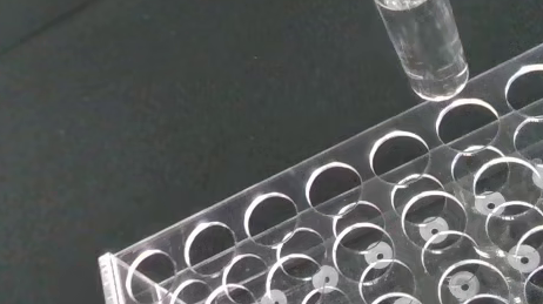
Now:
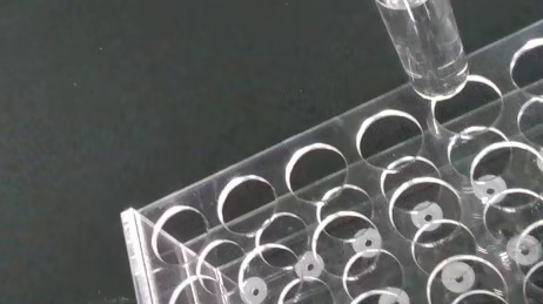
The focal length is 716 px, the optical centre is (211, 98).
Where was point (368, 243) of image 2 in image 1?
[327, 280]
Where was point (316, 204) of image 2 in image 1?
[276, 247]
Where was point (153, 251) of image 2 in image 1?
[127, 292]
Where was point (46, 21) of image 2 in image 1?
[35, 73]
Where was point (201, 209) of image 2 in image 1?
[170, 253]
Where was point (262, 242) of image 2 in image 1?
[229, 282]
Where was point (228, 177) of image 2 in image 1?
[195, 223]
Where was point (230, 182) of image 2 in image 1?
[197, 227]
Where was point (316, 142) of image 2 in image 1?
[272, 191]
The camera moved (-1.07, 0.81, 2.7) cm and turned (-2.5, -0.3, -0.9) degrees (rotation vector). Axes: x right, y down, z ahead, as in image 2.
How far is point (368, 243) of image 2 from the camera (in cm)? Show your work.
Same point in image 1: (327, 280)
Lens distortion: small
Corrected for the turn = (327, 280) rotated by (2.5, 0.3, 0.9) degrees = (327, 249)
Shift in x = 327 - 368 = -41 px
Pixels from centre = 327 - 211 = 116 px
Depth = (focal length · move right - pixels from centre · move ahead) / shift = (716 · (-1.07) - 116 · 2.7) / (-41) = (-766.12 - 313.2) / (-41) = -1079.32 / (-41) = 26.3 cm
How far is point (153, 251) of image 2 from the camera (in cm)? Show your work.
Same point in image 1: (127, 292)
Lens distortion: small
Corrected for the turn = (127, 292) rotated by (2.5, 0.3, 0.9) degrees = (129, 257)
Shift in x = 129 - 153 = -24 px
Pixels from centre = 129 - 211 = -82 px
Depth = (focal length · move right - pixels from centre · move ahead) / shift = (716 · (-1.07) - (-82) · 2.7) / (-24) = (-766.12 - (-221.4)) / (-24) = -544.72 / (-24) = 22.7 cm
